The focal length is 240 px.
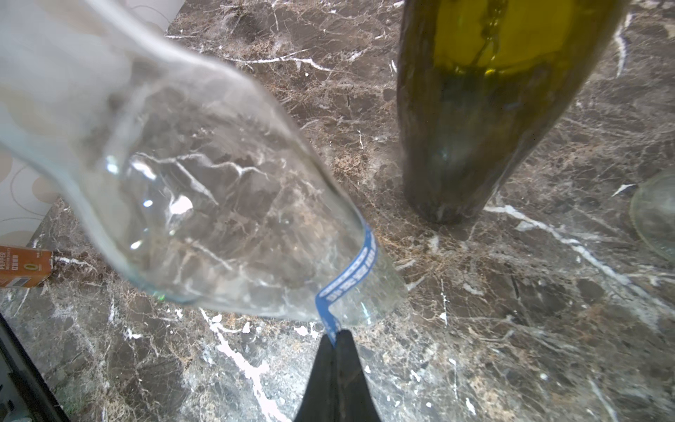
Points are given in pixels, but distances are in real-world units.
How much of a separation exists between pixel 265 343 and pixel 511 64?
26.5cm

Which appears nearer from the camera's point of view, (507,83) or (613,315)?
(507,83)

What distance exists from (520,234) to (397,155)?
129 millimetres

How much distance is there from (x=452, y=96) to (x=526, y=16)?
2.8cm

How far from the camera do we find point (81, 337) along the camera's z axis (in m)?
0.304

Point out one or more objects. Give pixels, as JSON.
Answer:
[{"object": "clear bottle", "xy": [200, 201]}, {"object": "thin blue printed label", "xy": [347, 273]}]

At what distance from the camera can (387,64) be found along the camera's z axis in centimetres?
29.2

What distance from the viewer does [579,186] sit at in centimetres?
20.1

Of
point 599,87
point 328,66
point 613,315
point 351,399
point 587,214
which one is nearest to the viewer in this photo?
point 351,399

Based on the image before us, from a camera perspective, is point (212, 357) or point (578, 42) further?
point (212, 357)

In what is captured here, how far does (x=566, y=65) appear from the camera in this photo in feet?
0.237

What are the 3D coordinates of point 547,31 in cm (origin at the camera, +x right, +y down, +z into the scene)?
(5.8, -4.5, 6.4)

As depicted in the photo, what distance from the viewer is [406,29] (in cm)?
9.1

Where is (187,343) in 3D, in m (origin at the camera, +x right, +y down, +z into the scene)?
(-0.164, 0.137, 0.260)

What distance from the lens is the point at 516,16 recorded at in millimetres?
63

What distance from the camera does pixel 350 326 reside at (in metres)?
0.214

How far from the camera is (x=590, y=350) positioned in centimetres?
17.0

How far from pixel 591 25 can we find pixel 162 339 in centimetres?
38.6
